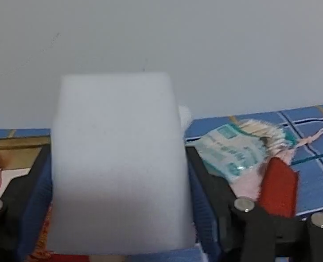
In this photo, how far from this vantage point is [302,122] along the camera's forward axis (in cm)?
36.3

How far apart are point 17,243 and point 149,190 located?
5.5cm

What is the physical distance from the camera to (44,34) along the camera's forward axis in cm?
31.4

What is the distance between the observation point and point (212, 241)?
7.8cm

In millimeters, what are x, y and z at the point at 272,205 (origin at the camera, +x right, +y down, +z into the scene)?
(100, 69, 224)

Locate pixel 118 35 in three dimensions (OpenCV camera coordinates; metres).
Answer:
(-0.053, -0.120, 0.324)

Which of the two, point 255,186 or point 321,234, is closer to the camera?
point 321,234

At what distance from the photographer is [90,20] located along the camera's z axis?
1.022 ft

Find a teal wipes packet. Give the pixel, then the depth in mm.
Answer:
(236, 151), 238 mm

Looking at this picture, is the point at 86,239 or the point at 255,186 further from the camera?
the point at 255,186

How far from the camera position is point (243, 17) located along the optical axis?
1.063 feet

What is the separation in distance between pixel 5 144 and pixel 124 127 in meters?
0.219

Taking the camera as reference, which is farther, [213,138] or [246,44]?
[246,44]

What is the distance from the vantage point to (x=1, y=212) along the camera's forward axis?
0.228 feet

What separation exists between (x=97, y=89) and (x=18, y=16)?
0.263 m

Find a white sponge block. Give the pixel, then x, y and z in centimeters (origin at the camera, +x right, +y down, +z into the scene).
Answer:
[120, 166], at (-1.6, 1.5, 11.0)

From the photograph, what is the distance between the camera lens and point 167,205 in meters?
0.107

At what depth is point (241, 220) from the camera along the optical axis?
0.079 metres

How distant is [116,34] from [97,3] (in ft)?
0.150
